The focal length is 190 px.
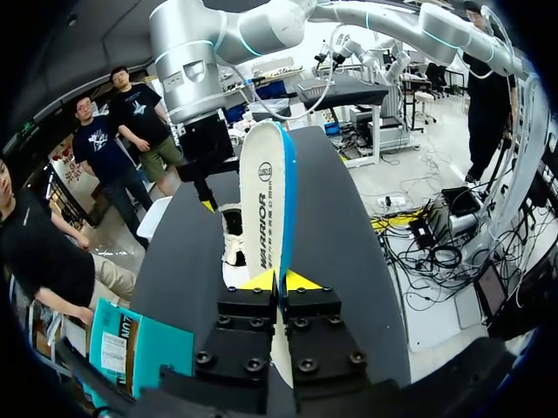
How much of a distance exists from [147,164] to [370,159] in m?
2.207

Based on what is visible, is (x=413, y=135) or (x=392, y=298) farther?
(x=413, y=135)

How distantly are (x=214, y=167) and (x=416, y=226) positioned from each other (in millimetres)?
1178

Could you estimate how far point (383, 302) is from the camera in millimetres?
249

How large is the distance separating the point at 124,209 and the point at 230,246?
171.2 centimetres

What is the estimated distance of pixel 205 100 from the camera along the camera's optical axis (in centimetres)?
22.6

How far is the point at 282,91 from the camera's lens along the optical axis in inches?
150.97

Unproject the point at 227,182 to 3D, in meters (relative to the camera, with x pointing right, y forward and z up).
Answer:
(-0.190, 0.642, 0.084)

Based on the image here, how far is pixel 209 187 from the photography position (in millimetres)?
661

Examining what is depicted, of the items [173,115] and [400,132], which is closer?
[173,115]

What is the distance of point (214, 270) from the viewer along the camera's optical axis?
0.400m

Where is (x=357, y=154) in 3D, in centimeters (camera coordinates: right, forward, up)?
(78.9, 172.8, 52.5)

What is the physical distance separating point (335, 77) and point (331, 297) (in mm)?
2130

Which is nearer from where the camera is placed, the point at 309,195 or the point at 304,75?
the point at 309,195

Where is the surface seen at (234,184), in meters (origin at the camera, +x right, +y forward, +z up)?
(-0.162, 0.623, 0.075)

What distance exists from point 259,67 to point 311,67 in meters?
1.210

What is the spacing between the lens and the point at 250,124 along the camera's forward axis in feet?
4.958

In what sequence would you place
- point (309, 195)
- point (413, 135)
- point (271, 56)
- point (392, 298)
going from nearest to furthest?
point (392, 298) → point (309, 195) → point (413, 135) → point (271, 56)

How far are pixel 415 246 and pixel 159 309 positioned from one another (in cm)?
123.7

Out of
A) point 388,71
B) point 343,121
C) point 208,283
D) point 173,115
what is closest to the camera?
point 173,115

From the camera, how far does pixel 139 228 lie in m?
0.942

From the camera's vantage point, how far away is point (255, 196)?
0.132 meters

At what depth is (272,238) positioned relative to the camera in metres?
0.115
